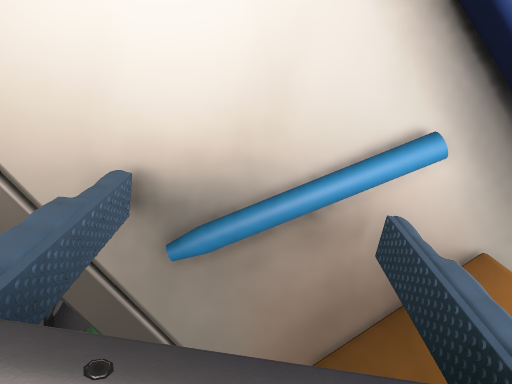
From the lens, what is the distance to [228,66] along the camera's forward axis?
0.206 metres

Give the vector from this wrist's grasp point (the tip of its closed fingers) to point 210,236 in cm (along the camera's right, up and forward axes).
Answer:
(-2.5, -1.2, 1.0)

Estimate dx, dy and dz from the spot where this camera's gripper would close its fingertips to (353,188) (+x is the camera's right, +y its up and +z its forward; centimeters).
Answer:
(5.1, 1.4, 0.9)

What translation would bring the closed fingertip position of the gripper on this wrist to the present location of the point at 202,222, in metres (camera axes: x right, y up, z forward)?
(-0.031, -0.005, 0.024)

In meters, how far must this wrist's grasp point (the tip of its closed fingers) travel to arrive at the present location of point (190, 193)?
0.042

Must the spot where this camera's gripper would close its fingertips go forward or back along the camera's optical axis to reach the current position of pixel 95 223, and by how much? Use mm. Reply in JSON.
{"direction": "back", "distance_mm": 50}

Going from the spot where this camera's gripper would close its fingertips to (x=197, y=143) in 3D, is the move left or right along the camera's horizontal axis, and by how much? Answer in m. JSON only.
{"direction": "left", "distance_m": 0.032}

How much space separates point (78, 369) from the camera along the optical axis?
2.61 inches

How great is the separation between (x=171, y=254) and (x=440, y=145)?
155mm

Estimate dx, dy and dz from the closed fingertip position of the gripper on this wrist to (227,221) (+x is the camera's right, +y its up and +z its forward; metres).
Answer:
(-0.016, -0.004, 0.011)

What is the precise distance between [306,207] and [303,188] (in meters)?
0.010

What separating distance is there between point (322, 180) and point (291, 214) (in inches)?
0.98

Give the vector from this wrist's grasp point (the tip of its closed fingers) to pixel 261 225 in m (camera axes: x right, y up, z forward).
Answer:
(0.002, -0.006, 0.011)

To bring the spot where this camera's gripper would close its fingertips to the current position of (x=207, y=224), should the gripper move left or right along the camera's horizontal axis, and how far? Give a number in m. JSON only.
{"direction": "left", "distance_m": 0.027}

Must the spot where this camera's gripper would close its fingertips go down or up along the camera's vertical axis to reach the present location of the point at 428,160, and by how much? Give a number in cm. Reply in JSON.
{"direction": "up", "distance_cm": 2.9}

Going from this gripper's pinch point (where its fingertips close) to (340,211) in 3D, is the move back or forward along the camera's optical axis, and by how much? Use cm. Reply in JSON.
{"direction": "forward", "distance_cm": 3.0}

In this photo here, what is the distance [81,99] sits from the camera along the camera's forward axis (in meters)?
0.204

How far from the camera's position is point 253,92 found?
211 mm

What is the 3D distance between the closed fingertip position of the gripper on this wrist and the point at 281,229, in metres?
0.035

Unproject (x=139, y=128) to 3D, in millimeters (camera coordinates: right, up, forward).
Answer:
(-61, 33, 211)
